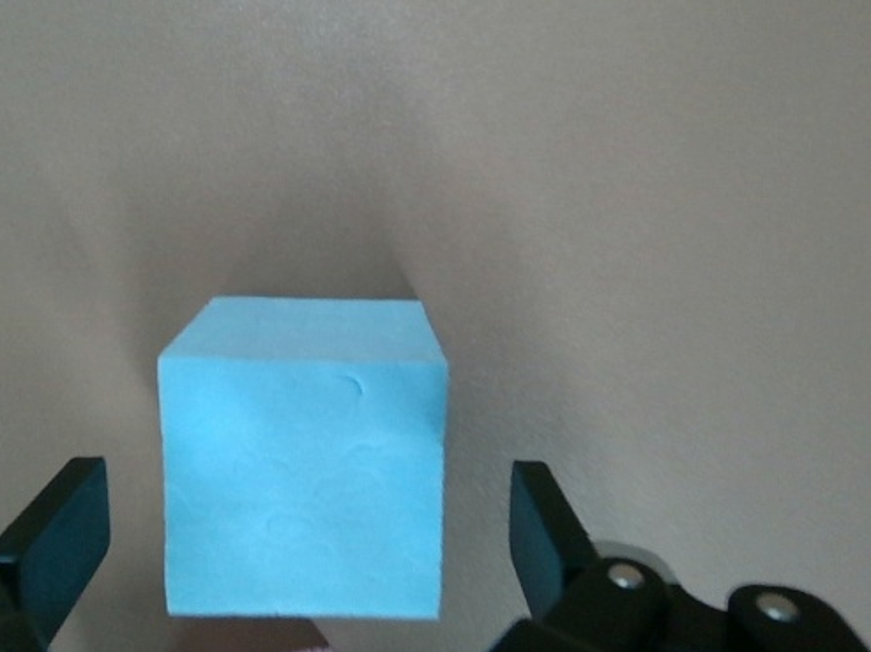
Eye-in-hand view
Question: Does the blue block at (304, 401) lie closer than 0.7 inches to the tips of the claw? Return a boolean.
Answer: False

